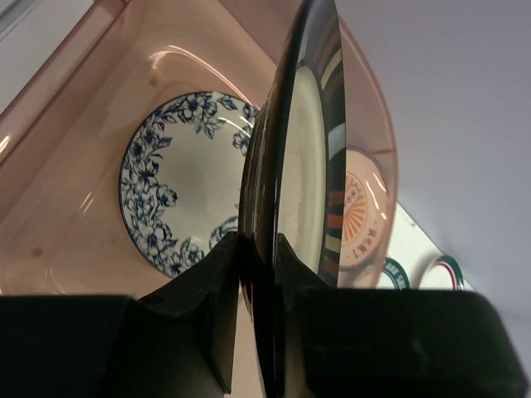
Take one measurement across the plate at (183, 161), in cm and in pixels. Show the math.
Physical span ≈ 20.0 cm
Edges: (165, 273), (197, 92)
Span in pixels = √((197 - 165)² + (273 - 92)²) = 184 px
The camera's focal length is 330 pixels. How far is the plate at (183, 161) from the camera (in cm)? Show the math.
Distance = focal length × physical span / span in pixels = 330 × 20.0 / 184 = 35.9 cm
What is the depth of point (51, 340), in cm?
3.1
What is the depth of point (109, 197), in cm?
33.1
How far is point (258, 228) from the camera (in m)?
0.112
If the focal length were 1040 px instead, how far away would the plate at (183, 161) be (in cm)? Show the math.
Distance = focal length × physical span / span in pixels = 1040 × 20.0 / 184 = 113.0 cm
